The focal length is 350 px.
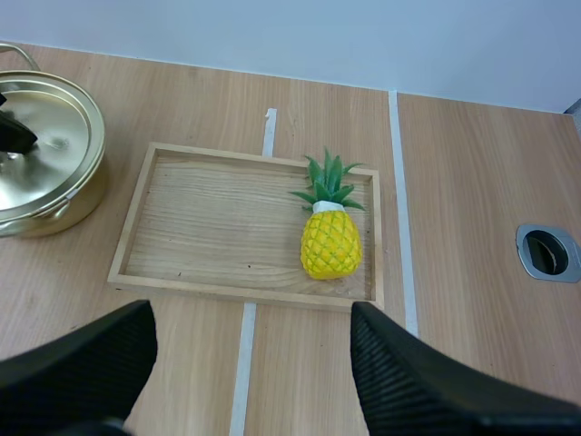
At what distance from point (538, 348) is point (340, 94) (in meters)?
0.38

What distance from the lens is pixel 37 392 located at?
6.5 centimetres

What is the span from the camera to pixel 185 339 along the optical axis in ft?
1.08

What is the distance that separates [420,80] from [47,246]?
48.6 cm

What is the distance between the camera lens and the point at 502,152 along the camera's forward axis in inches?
18.33

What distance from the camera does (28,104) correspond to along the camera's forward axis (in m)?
0.34

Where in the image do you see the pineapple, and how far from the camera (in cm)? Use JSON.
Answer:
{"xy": [332, 241], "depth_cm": 31.5}

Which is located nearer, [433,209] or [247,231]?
[247,231]

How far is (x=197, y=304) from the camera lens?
34.3 centimetres

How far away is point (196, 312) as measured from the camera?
0.34m

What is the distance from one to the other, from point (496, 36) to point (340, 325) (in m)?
0.37

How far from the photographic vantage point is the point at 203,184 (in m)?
0.39

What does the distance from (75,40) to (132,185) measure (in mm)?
227

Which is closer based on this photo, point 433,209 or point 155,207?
point 155,207

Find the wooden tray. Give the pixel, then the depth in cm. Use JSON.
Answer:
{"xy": [217, 227], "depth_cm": 37.0}

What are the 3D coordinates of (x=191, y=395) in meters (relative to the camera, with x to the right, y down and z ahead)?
(-0.090, 0.155, 0.310)

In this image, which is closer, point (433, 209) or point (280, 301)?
point (280, 301)

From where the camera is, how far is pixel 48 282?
13.27 inches

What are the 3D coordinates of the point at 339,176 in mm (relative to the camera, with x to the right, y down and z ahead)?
(45, -44, 344)
